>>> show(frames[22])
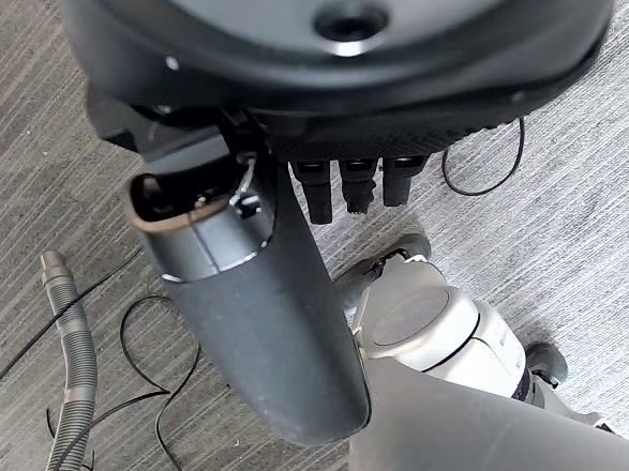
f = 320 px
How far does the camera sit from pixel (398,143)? Somewhere near 2.6 inches.
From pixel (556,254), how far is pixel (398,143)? Just about 22.8 inches.
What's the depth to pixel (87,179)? The depth is 22.8 inches.
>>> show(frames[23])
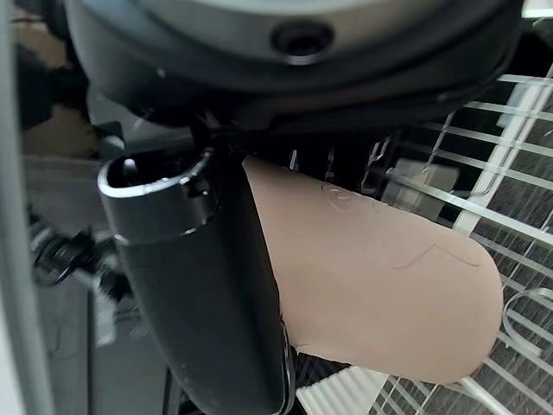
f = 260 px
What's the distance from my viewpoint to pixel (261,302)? Pixel (261,302) sits about 2.7 inches away.
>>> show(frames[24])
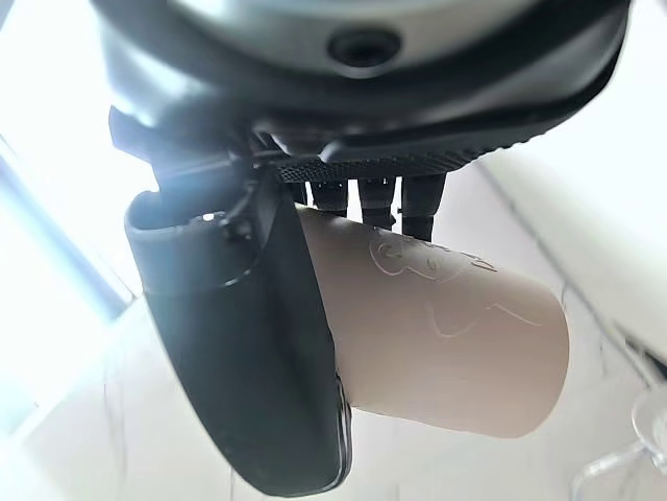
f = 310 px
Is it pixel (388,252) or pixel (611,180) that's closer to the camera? Pixel (388,252) sits closer.
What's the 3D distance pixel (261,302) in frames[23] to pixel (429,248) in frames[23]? That's roughly 2.7 inches.
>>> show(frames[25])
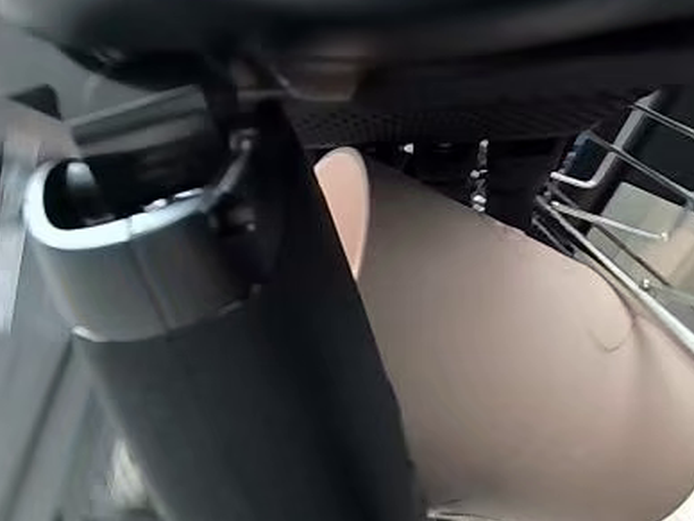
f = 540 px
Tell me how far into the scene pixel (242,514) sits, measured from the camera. About 2.6 inches from the camera.
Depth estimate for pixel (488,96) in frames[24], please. 1.9 inches from the camera.
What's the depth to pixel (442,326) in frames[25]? Somewhere near 3.9 inches.
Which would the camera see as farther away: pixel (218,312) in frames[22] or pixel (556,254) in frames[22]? Pixel (556,254) in frames[22] is the more distant one.
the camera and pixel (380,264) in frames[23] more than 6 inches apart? No
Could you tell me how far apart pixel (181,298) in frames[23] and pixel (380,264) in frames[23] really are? Estimated: 2.7 inches.
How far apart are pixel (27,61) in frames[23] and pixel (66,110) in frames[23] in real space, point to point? Just about 1.1 inches.
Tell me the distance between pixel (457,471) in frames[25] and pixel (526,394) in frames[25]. Looks like 0.8 inches.
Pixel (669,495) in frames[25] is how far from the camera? Looks like 5.0 inches.
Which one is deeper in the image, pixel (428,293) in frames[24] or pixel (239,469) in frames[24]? It would be pixel (428,293) in frames[24].
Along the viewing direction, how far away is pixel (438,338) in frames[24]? About 3.7 inches.
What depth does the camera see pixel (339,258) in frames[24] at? About 3.7 inches.
